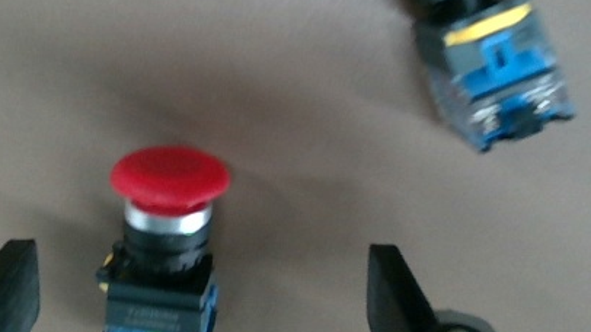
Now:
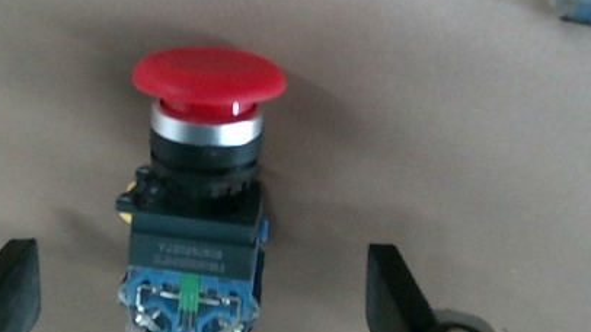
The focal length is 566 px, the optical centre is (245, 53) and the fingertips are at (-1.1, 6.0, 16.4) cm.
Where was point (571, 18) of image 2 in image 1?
[454, 127]
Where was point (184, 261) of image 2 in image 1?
[148, 322]
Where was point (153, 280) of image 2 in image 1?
out of view
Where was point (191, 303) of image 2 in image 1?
out of view
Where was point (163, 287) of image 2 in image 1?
out of view
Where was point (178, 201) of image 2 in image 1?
[144, 274]
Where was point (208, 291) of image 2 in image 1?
out of view
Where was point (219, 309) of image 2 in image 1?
out of view
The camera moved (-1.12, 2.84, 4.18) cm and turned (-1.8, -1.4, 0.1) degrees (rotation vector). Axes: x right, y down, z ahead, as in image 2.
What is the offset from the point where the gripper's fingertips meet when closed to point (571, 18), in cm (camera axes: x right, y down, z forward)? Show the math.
In image 1: (454, 127)
Lens distortion: small
Without the rotation = (454, 127) rotated by (1.8, 1.4, -0.1) degrees = (469, 109)
Shift in x = 469 - 571 = -102 px
Pixels from centre = 469 - 245 = 224 px
Depth = (focal length · move right - pixels from centre · move ahead) / shift = (566 · (-1.12) - 224 · 4.18) / (-102) = (-633.92 - 936.32) / (-102) = -1570.24 / (-102) = 15.4 cm
Right of the camera = (x - centre x) · depth / focal length = (571 - 245) · 15.4 / 566 = 8.9 cm
Down from the camera = (y - centre y) · depth / focal length = (18 - 53) · 15.4 / 566 = -1.0 cm
Offset = (right, down, depth) - fingertips = (8.9, -1.0, 15.4) - (-1.1, 6.0, 16.4) = (10.0, -7.0, -1.0) cm
Between the fingers? no
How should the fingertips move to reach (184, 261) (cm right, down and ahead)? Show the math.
In image 1: (148, 322)
Lens distortion: small
Without the rotation = (148, 322) rotated by (1.8, 1.4, -0.1) degrees = (164, 300)
Shift in y = 300 - 261 = 39 px
Pixels from centre = 300 - 53 = 247 px
Depth = (focal length · move down - pixels from centre · move ahead) / shift = (566 · 2.84 - 247 · 4.18) / 39 = (1607.44 - 1032.46) / 39 = 574.98 / 39 = 14.7 cm
Right of the camera = (x - centre x) · depth / focal length = (184 - 245) · 14.7 / 566 = -1.6 cm
Down from the camera = (y - centre y) · depth / focal length = (261 - 53) · 14.7 / 566 = 5.4 cm
Offset = (right, down, depth) - fingertips = (-1.6, 5.4, 14.7) - (-1.1, 6.0, 16.4) = (-0.5, -0.6, -1.7) cm
Between the fingers? yes
